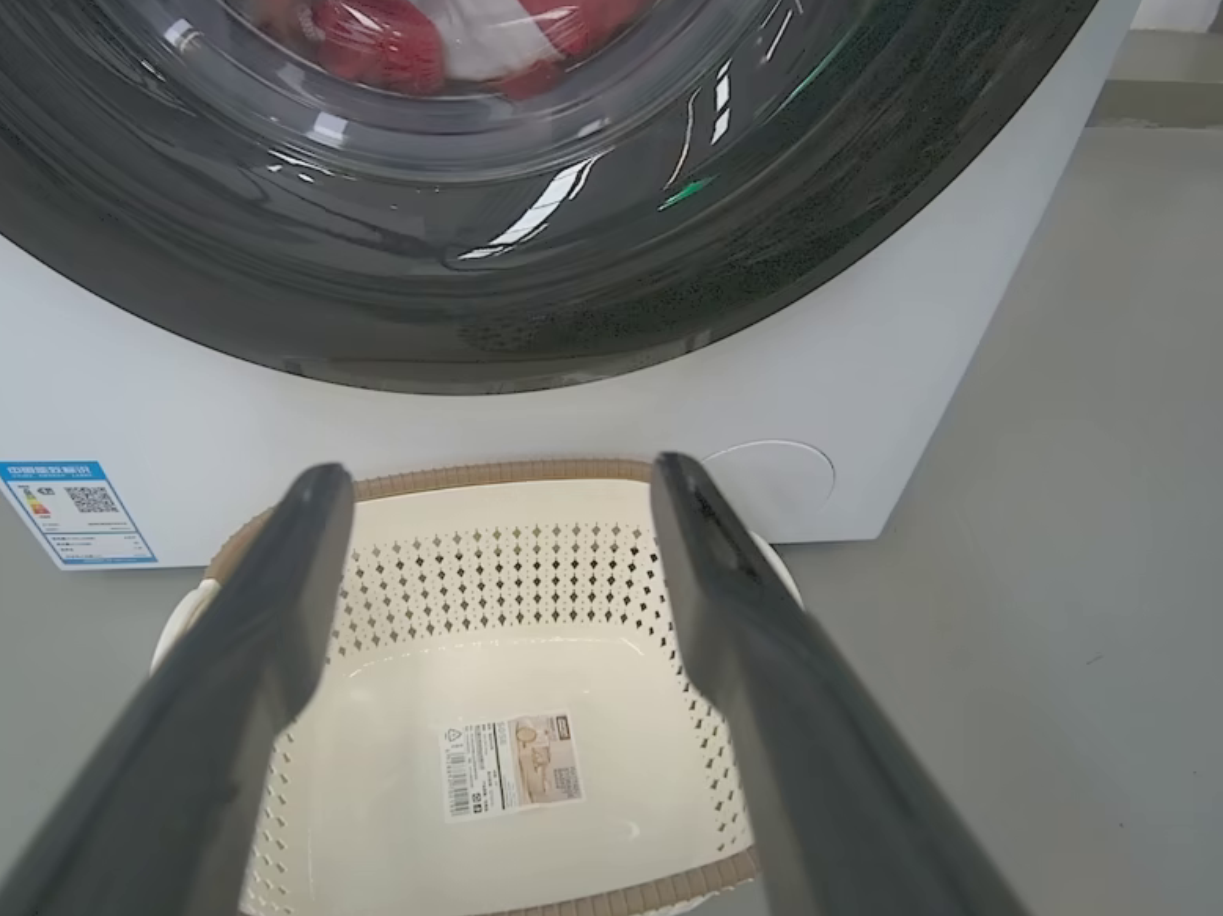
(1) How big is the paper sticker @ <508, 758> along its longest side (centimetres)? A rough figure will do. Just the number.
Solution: 8
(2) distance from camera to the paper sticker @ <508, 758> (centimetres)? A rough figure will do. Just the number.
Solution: 45
